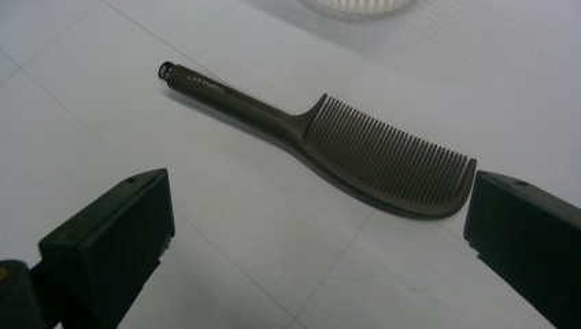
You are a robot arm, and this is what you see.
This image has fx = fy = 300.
Input: Cropping away the lower part of the picture bit by bit, which of the comb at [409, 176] or the handle is the last to remain?
Output: The handle
Input: Which side of the comb needs a block so the handle can't slide sideways into it, right or left, from the camera's view?
Output: Left
Input: Starting above the comb, does the gripper need to move left in the image to reach the handle?
Output: Yes
